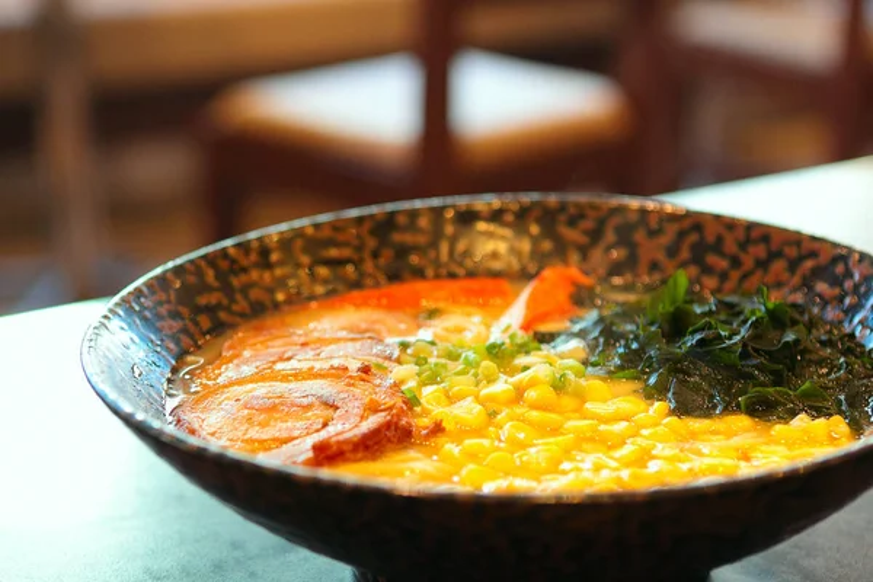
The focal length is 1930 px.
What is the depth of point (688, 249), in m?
0.568
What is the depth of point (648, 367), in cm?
50.6
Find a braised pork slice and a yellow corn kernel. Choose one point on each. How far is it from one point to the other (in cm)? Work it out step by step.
Braised pork slice: at (306, 387), depth ≈ 47.3 cm
Yellow corn kernel: at (614, 409), depth ≈ 47.8 cm
Difference across the image ≈ 7.6 cm
Depth difference = 47.8 - 47.3 = 0.5 cm
Total distance = sqrt(difference across the image^2 + depth difference^2) = sqrt(7.6^2 + 0.5^2) = 7.6 cm
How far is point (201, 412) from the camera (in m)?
0.466
